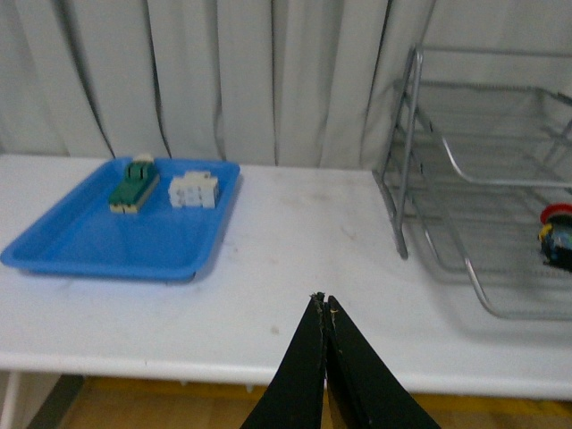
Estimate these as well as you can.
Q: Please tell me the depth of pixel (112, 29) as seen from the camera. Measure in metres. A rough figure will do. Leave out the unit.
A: 0.59
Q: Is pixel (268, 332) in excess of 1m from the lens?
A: no
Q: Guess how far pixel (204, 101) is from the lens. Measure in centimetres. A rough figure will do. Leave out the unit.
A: 65
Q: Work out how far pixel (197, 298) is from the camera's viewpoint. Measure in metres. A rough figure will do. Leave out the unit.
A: 0.43
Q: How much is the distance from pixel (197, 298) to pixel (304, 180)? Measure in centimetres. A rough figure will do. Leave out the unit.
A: 35
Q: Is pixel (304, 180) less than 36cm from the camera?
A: no
